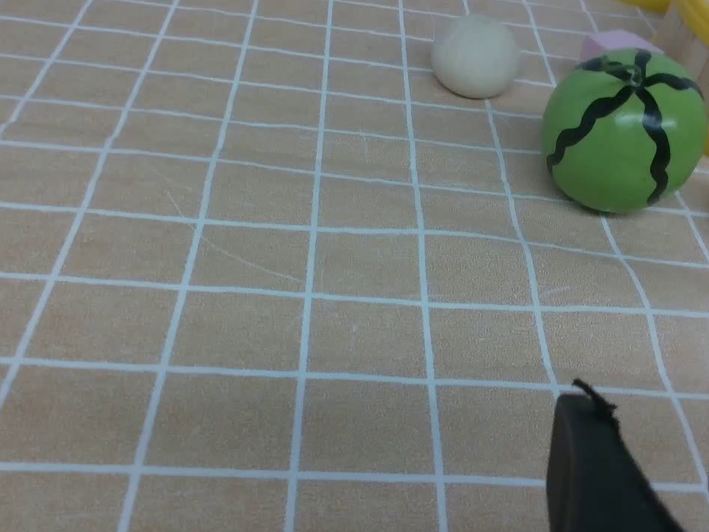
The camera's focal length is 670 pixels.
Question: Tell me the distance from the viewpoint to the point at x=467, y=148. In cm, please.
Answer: 36.7

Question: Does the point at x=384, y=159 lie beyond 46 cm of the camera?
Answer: Nope

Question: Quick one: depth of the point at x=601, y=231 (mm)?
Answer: 329

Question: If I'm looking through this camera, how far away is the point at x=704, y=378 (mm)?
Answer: 268

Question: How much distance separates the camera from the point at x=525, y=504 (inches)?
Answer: 8.7

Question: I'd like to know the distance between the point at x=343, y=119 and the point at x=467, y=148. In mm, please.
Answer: 70

